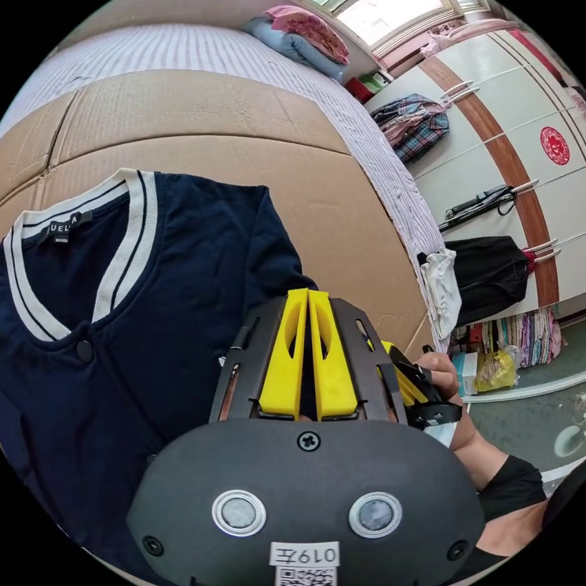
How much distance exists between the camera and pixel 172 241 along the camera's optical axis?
198 mm

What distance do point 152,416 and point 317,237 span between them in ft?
1.16

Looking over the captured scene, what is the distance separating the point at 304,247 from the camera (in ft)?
1.05

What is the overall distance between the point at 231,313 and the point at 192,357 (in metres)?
0.07

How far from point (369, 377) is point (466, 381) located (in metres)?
2.60

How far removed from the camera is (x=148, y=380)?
15.0cm

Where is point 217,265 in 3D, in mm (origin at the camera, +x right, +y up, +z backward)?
(-92, 34, -225)

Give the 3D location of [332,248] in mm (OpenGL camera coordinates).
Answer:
(75, 84, -357)

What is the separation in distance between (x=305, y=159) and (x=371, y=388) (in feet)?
1.54

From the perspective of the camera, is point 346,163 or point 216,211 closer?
point 216,211

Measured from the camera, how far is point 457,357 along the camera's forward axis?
183.7cm

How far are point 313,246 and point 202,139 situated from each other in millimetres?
279

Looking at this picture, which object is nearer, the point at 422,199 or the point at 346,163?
the point at 346,163

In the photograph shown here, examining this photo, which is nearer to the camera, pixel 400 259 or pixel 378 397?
pixel 378 397

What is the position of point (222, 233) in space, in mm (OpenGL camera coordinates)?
(-93, 77, -237)

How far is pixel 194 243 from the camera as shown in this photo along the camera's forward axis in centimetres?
21.4

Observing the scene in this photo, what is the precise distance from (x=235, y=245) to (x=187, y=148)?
19.6 centimetres

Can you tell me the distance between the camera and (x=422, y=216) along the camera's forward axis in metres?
0.87

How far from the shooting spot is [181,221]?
0.21m

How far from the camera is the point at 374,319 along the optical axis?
1.241 ft

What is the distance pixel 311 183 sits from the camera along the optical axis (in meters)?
0.37

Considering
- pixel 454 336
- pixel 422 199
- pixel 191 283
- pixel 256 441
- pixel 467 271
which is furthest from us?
pixel 454 336

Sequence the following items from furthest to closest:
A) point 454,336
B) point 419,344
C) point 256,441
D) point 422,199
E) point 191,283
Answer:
point 454,336 → point 422,199 → point 419,344 → point 191,283 → point 256,441
